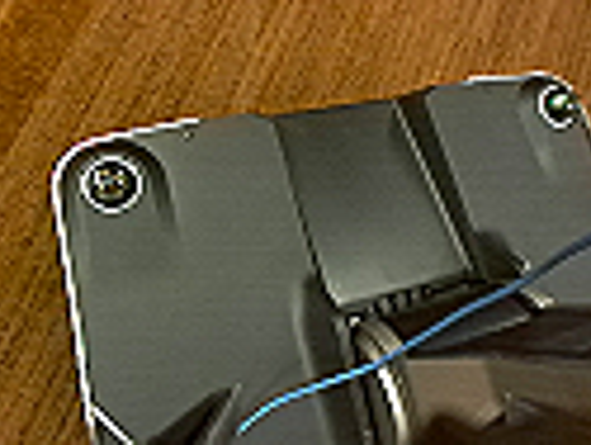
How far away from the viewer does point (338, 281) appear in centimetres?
45.1

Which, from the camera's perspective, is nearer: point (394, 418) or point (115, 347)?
point (394, 418)

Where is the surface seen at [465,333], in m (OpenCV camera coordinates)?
(0.134, 0.088, 0.336)

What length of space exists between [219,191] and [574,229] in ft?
1.436

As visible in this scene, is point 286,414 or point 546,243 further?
point 546,243

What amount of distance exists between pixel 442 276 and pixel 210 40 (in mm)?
571

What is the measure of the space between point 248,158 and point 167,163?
80mm

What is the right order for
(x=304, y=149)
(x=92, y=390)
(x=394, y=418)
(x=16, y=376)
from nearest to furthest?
(x=394, y=418)
(x=92, y=390)
(x=304, y=149)
(x=16, y=376)

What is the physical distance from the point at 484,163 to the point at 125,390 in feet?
1.513

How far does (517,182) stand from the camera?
52.6cm

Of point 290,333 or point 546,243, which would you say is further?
point 546,243

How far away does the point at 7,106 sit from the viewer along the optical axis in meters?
0.673

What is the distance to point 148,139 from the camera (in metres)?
0.430

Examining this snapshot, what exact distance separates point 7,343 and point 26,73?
1.361ft

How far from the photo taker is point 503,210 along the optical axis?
20.19 inches

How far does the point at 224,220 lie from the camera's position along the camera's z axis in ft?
1.397

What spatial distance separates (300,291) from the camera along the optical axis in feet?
1.370

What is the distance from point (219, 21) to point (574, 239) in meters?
0.663

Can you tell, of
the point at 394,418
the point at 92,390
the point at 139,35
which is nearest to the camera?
the point at 394,418

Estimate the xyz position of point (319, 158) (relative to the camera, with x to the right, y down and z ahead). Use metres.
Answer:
(0.028, -0.075, 0.500)

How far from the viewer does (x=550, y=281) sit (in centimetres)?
50.1

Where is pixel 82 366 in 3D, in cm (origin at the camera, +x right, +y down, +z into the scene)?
(-18.2, 12.3, 36.9)

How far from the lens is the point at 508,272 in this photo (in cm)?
49.1
